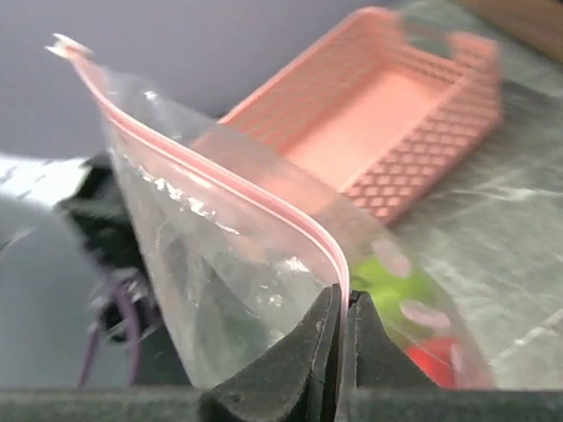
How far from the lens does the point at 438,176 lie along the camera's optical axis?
49.6cm

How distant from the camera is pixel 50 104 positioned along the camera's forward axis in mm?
741

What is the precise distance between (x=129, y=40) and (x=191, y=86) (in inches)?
3.90

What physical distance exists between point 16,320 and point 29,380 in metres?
0.103

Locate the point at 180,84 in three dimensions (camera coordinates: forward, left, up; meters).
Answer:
(0.777, 0.138, 0.177)

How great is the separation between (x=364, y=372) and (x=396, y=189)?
1.323ft

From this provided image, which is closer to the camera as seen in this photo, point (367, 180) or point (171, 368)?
point (367, 180)

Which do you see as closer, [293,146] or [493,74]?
[493,74]

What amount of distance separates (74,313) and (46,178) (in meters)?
0.193

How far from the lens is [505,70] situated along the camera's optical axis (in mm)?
552

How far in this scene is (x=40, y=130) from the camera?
75.6 centimetres

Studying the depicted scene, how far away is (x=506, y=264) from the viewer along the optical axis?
409mm

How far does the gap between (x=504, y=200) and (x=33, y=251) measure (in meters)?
0.603

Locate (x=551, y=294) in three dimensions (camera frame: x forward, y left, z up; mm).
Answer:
(376, -207, -64)

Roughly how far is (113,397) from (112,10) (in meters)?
0.737

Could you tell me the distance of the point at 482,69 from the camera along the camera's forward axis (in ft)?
1.488

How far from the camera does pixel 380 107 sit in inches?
23.93

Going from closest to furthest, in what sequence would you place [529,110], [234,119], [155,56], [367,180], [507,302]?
[507,302], [367,180], [529,110], [234,119], [155,56]

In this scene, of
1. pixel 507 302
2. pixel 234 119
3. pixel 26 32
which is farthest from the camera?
pixel 26 32

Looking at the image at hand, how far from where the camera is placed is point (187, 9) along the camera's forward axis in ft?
2.369

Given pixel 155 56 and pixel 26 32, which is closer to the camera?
pixel 26 32

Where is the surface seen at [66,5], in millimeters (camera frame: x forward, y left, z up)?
(680, 250, 243)

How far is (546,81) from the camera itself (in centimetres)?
51.3
